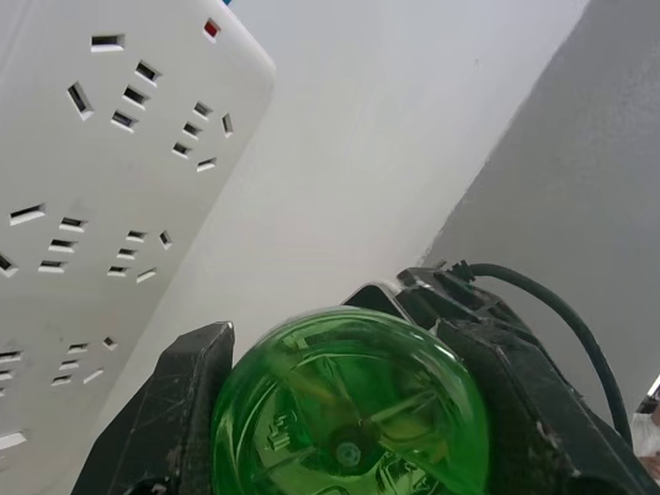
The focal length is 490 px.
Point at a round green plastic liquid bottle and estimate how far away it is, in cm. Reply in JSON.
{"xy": [351, 454], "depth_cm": 8.1}
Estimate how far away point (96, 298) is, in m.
0.153
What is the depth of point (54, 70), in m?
0.095
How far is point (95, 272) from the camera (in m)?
0.145
